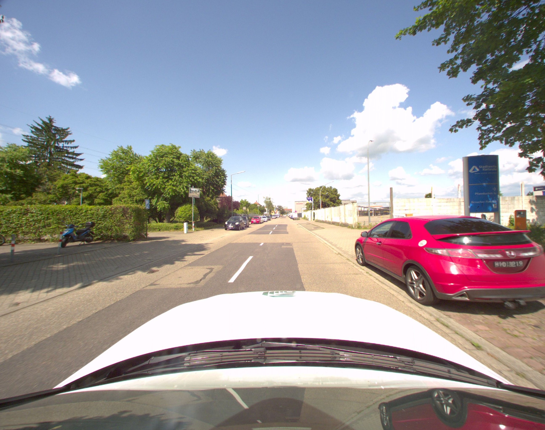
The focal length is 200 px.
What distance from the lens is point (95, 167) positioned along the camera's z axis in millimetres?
23191

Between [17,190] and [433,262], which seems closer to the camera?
[433,262]

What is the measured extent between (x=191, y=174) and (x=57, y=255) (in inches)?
571

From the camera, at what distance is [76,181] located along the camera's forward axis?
72.8 feet

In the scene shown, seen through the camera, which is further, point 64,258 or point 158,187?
point 158,187

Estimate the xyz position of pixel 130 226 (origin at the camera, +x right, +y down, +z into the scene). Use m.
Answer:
(-8.64, 0.74, 12.10)

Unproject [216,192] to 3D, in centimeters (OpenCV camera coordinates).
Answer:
(-875, -303, 2982)

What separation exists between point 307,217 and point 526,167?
5055 centimetres

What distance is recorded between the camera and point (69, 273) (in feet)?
19.4

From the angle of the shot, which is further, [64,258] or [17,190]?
[17,190]

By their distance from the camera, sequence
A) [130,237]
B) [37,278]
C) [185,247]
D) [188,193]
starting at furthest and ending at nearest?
[188,193], [130,237], [185,247], [37,278]

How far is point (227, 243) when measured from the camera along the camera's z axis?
1146 centimetres

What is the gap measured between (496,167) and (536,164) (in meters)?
0.92

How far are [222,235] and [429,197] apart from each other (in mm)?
17285

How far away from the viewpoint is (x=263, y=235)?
15773 millimetres

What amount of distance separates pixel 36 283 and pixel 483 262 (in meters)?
9.02

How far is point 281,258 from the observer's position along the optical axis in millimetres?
7136

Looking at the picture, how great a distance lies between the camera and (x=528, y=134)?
16.8 ft

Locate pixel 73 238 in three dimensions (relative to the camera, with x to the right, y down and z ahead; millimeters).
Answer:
(-10427, 1255, 10501)

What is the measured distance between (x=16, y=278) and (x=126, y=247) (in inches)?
190

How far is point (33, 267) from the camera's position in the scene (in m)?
6.26

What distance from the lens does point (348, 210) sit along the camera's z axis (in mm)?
19888

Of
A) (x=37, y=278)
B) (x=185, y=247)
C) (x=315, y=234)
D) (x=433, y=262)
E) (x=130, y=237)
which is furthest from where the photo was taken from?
(x=315, y=234)
